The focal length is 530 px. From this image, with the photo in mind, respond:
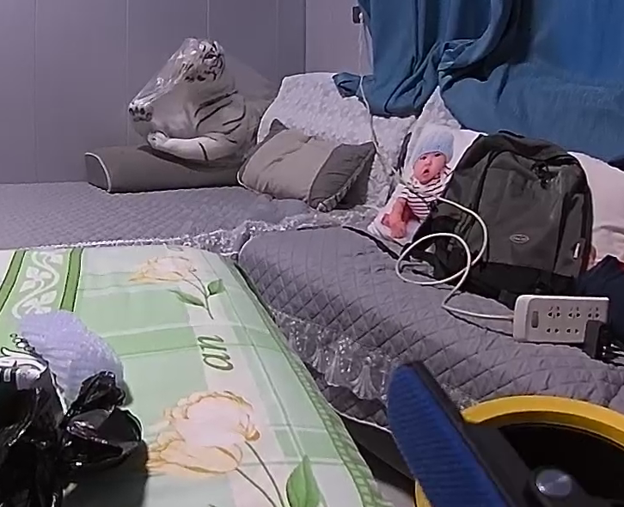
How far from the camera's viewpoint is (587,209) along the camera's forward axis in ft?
3.59

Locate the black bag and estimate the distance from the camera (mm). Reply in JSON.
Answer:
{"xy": [3, 467], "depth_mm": 233}

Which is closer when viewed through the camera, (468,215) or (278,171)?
(468,215)

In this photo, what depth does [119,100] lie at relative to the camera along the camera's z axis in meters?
2.06

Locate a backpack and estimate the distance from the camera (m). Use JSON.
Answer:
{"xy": [518, 209], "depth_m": 1.159}

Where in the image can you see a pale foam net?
(71,346)

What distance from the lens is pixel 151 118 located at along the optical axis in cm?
194.6

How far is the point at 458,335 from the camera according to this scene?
0.91 meters

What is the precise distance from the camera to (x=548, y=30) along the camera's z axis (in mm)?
1537

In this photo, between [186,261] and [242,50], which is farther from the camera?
[242,50]

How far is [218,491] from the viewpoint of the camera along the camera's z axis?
29.8 centimetres

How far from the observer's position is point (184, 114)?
2038 mm

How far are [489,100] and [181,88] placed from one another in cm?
116.7

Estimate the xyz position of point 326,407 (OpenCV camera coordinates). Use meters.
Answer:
(0.016, 0.130, 0.440)

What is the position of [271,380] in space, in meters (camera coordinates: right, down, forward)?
(-0.032, 0.109, 0.448)

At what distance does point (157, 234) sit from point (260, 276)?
0.30m

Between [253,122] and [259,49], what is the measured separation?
0.48 m

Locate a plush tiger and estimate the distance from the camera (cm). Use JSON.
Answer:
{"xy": [192, 106], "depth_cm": 205.3}

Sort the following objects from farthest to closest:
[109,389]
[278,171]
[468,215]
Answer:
[278,171] > [468,215] > [109,389]

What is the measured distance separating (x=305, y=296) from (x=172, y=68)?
1.20m

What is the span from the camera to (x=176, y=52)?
195.3 cm

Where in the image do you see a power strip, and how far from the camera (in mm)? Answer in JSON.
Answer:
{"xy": [561, 312], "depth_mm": 859}

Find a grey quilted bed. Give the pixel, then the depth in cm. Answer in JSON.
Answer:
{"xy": [432, 295], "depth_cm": 105.5}
